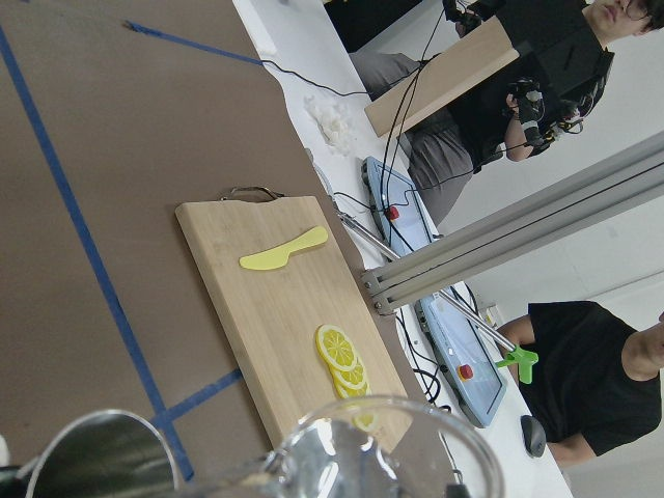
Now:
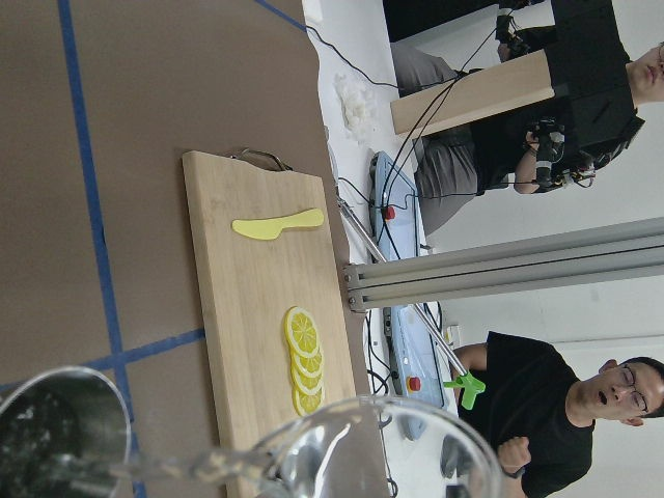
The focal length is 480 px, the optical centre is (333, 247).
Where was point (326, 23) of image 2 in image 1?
[281, 53]
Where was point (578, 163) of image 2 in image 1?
[562, 112]
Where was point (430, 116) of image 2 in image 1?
[405, 111]
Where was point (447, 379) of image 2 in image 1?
[498, 358]
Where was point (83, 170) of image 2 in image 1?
[85, 249]
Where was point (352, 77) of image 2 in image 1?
[320, 95]
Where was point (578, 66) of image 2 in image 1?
[533, 21]
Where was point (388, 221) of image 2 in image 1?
[394, 221]
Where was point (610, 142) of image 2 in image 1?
[587, 83]
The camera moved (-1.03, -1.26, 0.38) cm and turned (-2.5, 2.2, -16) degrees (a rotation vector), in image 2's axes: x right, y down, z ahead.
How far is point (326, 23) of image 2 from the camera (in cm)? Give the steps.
Match in image 1: (281, 53)
Lens distortion: small
Corrected for the turn = (281, 53) rotated by (2.5, -2.2, 16) degrees = (321, 18)
Disparity in x = 321 - 326 = -5 px, too small to triangulate
Estimated depth ≈ 104.8 cm
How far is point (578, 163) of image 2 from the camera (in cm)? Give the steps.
Match in image 1: (562, 112)
Lens distortion: small
Corrected for the turn = (562, 112) rotated by (2.5, -2.2, 16) degrees = (573, 158)
Disparity in x = 573 - 578 = -5 px, too small to triangulate
Estimated depth ≈ 116.0 cm
